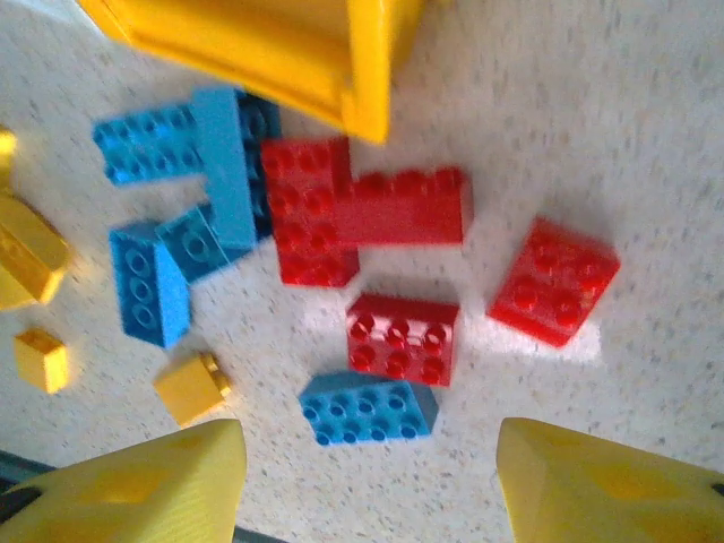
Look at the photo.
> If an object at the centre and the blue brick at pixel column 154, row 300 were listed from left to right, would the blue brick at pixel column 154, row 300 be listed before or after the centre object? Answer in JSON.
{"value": "before"}
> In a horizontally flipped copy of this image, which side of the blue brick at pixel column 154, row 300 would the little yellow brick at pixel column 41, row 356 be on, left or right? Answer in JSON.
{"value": "right"}
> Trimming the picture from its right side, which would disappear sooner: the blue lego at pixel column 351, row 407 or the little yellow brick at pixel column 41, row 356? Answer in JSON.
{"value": "the blue lego"}
